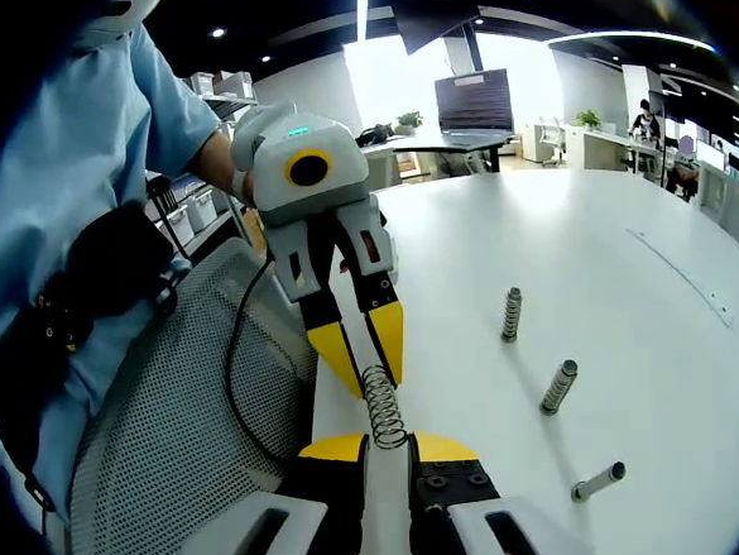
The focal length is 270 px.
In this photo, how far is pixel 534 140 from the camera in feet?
10.57

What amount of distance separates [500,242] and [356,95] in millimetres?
4257

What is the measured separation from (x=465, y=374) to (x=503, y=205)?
0.42 metres

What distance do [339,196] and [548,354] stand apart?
0.751 ft

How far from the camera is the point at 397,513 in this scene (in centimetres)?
13.2

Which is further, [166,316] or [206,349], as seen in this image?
[206,349]

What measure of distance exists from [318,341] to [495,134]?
0.93 metres

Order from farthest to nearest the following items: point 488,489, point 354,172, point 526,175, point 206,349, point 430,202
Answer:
point 526,175, point 430,202, point 206,349, point 354,172, point 488,489

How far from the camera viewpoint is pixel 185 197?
1849 millimetres

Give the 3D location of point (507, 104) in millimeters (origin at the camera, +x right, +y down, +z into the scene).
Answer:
(430, -580, 653)

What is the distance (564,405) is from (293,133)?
276 mm

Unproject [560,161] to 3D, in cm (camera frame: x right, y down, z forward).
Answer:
(285.8, -189.4, 306.8)

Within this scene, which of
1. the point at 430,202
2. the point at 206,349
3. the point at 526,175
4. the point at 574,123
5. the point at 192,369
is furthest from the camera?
the point at 574,123

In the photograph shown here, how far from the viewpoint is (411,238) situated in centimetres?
46.2

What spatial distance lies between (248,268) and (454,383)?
25.9 cm

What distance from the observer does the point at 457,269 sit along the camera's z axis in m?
0.35

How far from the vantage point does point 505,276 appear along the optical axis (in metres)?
0.32

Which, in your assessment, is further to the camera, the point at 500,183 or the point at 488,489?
the point at 500,183

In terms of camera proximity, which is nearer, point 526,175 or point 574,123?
point 526,175

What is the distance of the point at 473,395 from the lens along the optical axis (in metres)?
0.20

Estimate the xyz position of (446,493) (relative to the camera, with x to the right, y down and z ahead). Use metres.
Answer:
(0.022, 0.063, 0.058)

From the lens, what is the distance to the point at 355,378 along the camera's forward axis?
0.476ft

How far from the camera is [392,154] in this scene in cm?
223.2
